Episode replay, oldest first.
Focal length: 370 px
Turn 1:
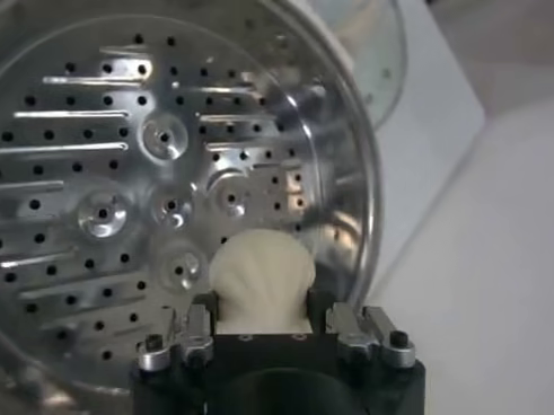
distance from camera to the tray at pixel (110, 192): 10.2 inches.
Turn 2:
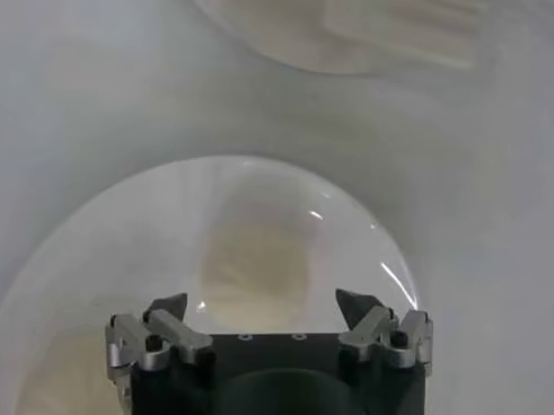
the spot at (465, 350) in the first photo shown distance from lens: 18.2 inches.
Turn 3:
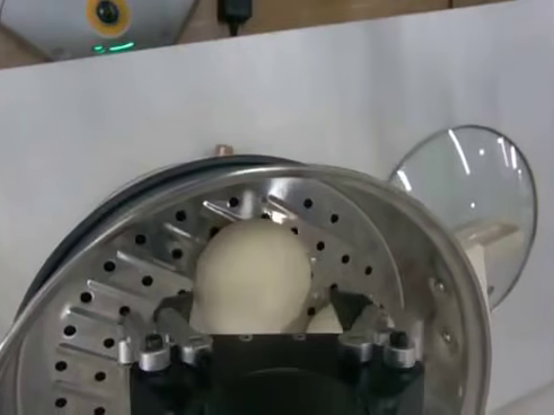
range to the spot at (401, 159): 18.9 inches.
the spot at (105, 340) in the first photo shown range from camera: 10.3 inches.
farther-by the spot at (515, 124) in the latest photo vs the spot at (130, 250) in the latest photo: 12.8 inches.
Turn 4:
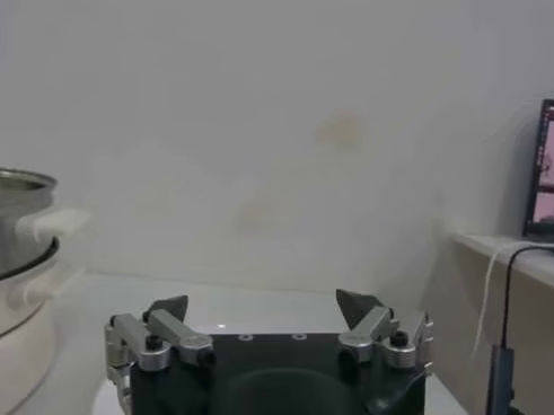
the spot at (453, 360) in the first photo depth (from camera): 18.2 inches.
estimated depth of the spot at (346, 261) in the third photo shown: 11.3 inches.
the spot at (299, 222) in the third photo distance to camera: 10.4 inches.
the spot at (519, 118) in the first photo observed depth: 27.4 inches.
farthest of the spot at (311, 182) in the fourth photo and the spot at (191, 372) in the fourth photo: The spot at (311, 182) in the fourth photo.
